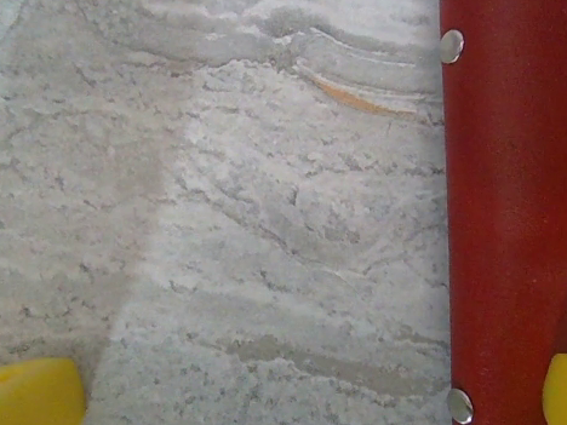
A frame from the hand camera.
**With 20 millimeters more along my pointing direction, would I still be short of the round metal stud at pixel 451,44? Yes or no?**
Yes

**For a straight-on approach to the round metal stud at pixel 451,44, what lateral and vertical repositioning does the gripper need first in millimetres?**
28 to the right / 59 up

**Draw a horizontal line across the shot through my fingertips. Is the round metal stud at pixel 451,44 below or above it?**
Above

